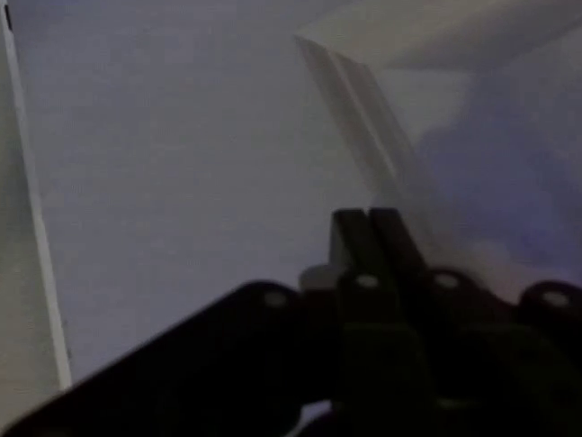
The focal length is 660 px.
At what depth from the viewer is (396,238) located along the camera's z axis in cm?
15.0

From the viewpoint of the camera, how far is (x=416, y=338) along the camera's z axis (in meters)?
0.104

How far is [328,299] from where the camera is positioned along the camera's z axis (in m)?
0.130

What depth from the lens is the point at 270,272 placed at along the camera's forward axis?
0.238 m

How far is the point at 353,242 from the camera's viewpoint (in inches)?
5.92
